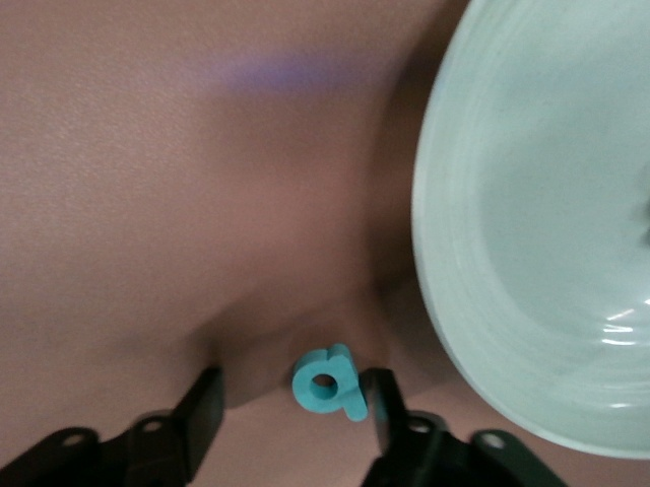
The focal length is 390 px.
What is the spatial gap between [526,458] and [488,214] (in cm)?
7.2

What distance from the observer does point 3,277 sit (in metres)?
0.134

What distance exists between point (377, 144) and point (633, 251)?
3.98 inches

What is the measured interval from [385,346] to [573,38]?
119 mm

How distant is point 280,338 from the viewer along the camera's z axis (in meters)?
0.148

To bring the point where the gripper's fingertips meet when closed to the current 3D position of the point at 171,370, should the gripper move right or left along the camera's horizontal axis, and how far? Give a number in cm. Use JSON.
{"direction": "left", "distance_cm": 4.9}

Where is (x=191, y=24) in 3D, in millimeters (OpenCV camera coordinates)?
(-39, -64, 113)

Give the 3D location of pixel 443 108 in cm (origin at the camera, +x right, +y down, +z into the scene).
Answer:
(3.0, -3.6, 10.2)

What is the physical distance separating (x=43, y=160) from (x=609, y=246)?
19.3cm

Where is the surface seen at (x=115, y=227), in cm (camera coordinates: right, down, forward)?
(-7.1, -0.6, 13.1)

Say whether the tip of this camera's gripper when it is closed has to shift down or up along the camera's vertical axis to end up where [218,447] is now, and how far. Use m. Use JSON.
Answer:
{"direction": "down", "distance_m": 0.025}

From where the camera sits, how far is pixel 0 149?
121mm

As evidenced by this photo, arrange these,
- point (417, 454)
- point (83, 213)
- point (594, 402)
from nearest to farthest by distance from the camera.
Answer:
point (417, 454) → point (83, 213) → point (594, 402)

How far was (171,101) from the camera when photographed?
0.119 metres

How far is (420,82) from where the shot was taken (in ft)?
0.397

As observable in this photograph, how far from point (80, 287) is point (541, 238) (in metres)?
0.162

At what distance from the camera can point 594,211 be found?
135mm

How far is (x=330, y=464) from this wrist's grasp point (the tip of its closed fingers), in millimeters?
38

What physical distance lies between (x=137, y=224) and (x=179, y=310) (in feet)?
0.112

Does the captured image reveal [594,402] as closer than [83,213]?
No

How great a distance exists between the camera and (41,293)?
5.38 inches

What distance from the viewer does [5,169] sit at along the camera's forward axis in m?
0.123

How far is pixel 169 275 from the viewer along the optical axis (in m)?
0.137

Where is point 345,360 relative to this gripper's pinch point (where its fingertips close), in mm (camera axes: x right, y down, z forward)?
(17, -18, -21)

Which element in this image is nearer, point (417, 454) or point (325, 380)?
point (417, 454)

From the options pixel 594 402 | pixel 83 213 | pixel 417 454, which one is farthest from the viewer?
pixel 594 402
